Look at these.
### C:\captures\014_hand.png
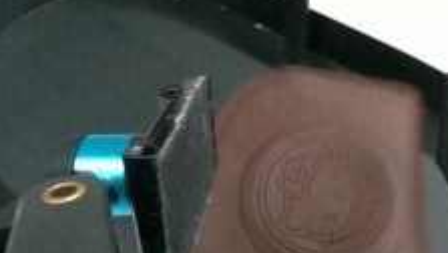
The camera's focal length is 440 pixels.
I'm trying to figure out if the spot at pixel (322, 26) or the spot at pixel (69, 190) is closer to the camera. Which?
the spot at pixel (69, 190)
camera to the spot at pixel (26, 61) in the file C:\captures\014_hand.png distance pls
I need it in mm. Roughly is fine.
242 mm
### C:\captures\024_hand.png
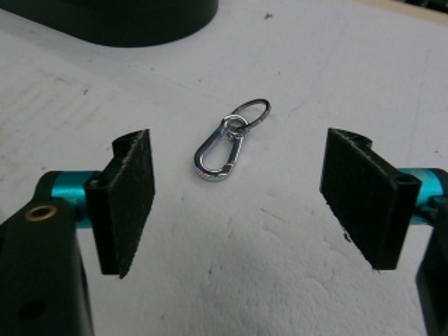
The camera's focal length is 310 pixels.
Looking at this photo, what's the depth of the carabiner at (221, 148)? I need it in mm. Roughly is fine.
182 mm
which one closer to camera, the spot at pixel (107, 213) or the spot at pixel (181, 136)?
the spot at pixel (107, 213)
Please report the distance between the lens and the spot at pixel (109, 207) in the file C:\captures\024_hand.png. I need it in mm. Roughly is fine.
71 mm
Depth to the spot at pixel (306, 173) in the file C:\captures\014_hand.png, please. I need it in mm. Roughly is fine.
155 mm
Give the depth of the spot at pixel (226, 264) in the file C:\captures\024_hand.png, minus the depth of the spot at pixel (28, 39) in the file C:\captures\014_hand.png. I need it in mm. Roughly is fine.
-111 mm
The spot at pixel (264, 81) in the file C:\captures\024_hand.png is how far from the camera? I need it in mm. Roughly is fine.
223 mm
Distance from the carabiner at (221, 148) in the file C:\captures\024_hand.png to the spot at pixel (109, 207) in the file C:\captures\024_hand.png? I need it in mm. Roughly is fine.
116 mm
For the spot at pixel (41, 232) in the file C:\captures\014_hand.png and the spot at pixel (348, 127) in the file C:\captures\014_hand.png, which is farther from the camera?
the spot at pixel (348, 127) in the file C:\captures\014_hand.png
